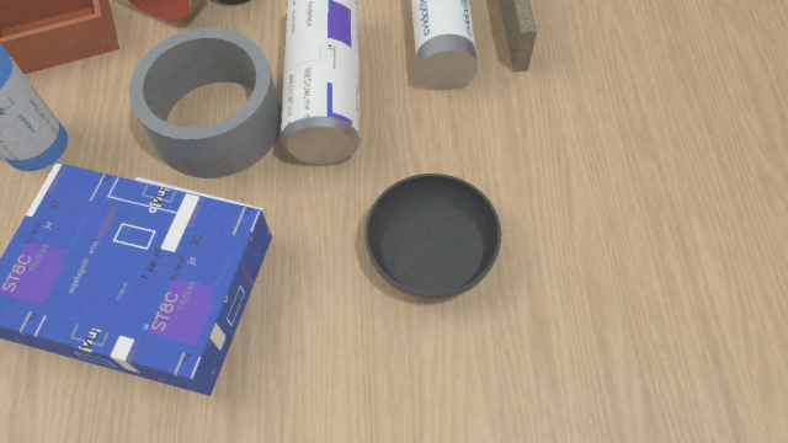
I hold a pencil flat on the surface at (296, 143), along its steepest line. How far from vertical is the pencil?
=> 0 degrees
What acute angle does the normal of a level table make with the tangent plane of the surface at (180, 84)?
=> 0 degrees
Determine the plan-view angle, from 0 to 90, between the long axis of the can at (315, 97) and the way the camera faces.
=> 0 degrees
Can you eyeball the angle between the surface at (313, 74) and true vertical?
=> 85 degrees
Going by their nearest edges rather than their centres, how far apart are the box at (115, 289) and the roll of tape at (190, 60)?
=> 3.1 cm
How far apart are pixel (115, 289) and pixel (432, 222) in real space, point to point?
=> 20.1 cm
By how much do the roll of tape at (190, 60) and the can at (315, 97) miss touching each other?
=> 0.5 cm
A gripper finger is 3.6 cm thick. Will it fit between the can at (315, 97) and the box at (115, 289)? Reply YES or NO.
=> YES
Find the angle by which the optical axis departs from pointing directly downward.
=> 28 degrees
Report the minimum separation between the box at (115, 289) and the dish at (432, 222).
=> 6.4 cm
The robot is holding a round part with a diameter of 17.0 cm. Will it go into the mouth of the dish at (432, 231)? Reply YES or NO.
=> NO
